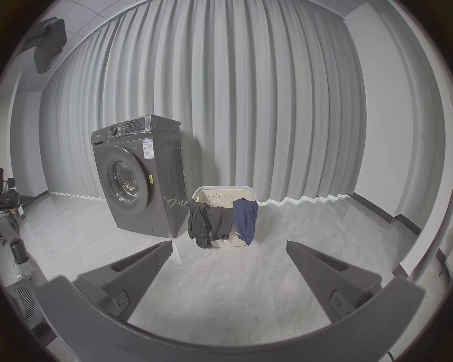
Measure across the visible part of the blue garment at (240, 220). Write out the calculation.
True size ≈ 12.1 cm
Edge pixels: (232, 220), (255, 222)
Size in pixels = √((255 − 232)² + (222 − 220)²) = 23 px
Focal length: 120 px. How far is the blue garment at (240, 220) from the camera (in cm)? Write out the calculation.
Distance from the camera = focal length × true size / size in pixels = 120 × 12.1 / 23 = 63.1 cm
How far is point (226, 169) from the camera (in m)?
1.182
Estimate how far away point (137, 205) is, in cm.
69.1
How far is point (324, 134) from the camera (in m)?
1.048
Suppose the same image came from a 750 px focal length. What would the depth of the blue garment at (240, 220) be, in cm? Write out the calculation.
Distance from the camera = focal length × true size / size in pixels = 750 × 12.1 / 23 = 394.6 cm
